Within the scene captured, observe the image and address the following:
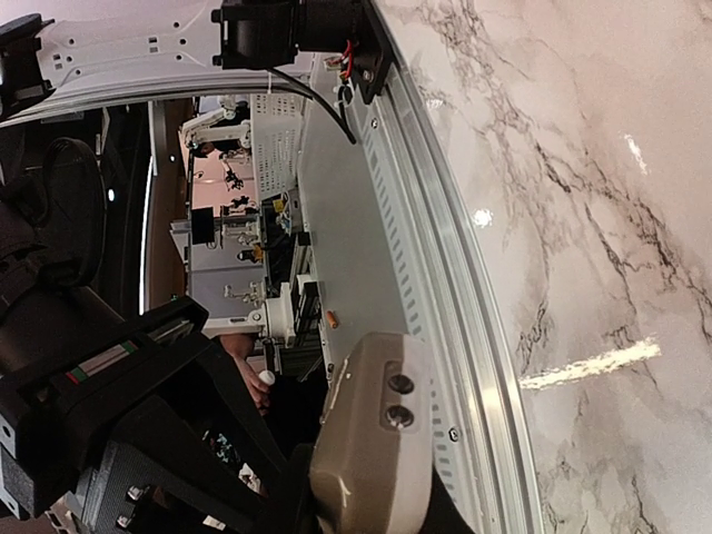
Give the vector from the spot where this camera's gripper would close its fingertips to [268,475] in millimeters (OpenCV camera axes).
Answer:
(-29, 22, 23)

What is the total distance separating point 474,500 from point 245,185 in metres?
3.751

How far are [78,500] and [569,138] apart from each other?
0.753 feet

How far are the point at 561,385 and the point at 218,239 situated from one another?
3461mm

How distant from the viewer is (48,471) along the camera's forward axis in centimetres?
7.5

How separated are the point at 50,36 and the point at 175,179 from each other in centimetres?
450.6

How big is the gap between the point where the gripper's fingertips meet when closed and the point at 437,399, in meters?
0.200

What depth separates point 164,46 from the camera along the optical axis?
0.962 feet

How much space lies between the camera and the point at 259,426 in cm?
12.2

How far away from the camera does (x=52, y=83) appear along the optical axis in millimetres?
276

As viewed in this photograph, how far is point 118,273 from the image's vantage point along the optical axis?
12.145 ft

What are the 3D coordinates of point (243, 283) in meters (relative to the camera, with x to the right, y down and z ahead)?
(-0.981, 0.178, 3.522)

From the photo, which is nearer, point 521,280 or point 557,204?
point 557,204

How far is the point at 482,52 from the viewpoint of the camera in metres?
0.184

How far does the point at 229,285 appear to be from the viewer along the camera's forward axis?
137.21 inches

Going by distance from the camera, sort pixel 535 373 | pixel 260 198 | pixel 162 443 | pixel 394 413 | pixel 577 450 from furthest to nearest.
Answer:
pixel 260 198 → pixel 535 373 → pixel 577 450 → pixel 162 443 → pixel 394 413

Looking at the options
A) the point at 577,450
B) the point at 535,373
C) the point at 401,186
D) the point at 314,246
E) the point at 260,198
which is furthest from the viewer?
the point at 260,198

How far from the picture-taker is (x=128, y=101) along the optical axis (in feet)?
1.940

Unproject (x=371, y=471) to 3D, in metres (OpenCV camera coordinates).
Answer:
(0.004, 0.034, 0.056)

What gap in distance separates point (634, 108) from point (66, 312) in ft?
0.693

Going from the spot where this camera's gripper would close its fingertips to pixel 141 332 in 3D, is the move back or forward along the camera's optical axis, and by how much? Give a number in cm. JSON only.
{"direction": "forward", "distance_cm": 2.3}

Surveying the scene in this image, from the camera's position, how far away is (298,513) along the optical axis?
2.42 inches

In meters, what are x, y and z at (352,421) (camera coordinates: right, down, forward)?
(0.001, 0.027, 0.063)

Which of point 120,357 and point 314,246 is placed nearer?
point 120,357

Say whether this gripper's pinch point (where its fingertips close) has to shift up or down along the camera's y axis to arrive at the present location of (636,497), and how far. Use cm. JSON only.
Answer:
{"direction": "down", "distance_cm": 4.0}

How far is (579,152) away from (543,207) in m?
0.033

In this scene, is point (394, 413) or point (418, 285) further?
point (418, 285)
